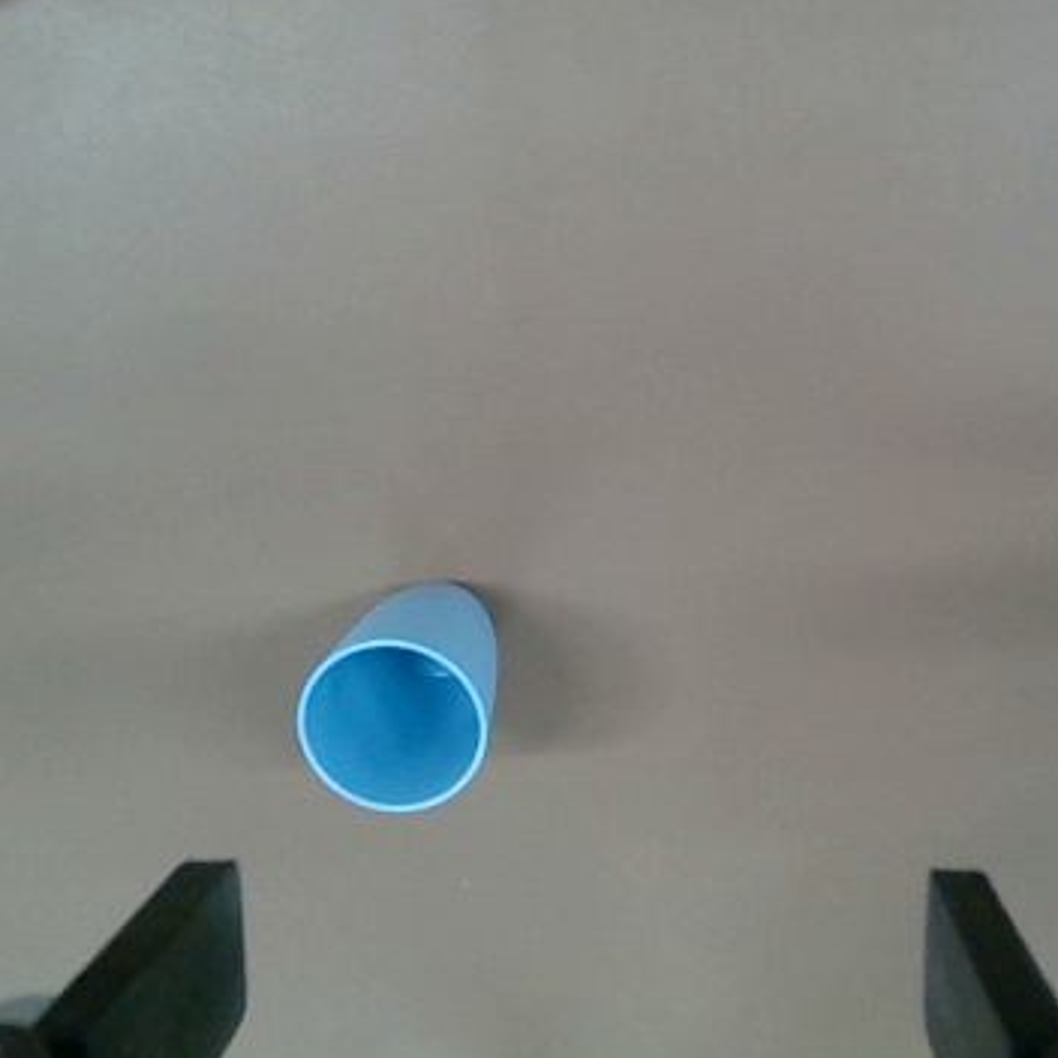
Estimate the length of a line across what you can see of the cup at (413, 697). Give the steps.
Physical size ≈ 8.0 cm
Opposite edges: (302, 697), (494, 697)
Size in the image = 494 − 302 = 192 px
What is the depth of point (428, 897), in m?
0.62
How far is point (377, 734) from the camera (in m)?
0.53
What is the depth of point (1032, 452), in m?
0.56
